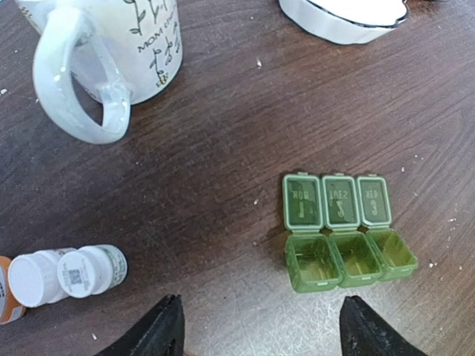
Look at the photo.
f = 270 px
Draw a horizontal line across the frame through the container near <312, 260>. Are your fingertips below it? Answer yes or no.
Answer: Yes.
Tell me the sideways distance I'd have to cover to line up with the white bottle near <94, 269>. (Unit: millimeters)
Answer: 89 millimeters left, approximately.
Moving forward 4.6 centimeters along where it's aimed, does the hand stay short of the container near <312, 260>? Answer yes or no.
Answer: Yes.
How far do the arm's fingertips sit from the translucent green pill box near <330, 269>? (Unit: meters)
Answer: It measures 0.085 meters.
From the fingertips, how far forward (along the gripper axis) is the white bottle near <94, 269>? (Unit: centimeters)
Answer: About 2.2 centimeters along the axis.
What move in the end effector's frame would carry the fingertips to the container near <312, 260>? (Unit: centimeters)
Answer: Move the gripper 3.5 centimeters right, 4.5 centimeters down and 7.7 centimeters forward.
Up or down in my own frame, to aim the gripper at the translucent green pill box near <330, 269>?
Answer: You'd move down.
